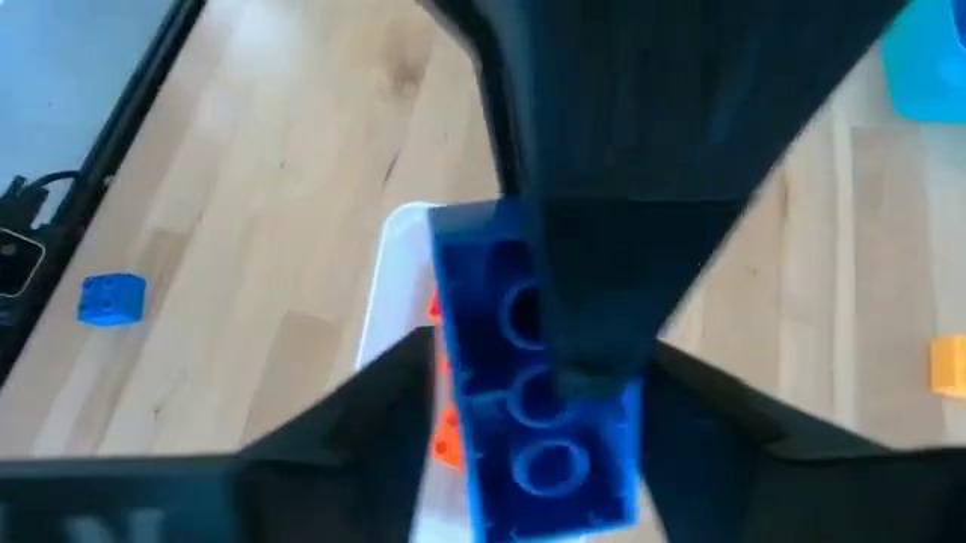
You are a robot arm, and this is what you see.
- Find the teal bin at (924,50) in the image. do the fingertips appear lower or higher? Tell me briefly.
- The fingertips are lower in the image.
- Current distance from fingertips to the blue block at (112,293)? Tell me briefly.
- About 14.2 inches straight-line.
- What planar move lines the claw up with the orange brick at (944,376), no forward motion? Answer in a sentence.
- 10.4 inches to the right and 4.1 inches down should do it.
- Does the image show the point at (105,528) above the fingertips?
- Nope.
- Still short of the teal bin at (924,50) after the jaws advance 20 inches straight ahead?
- Nope
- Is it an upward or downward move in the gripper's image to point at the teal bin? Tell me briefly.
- Up from the camera's view.
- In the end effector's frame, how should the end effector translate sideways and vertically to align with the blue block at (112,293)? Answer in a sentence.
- The alignment correction needed for the blue block at (112,293) in gripper coordinates is 10.8 inches to the left and 3.1 inches down.
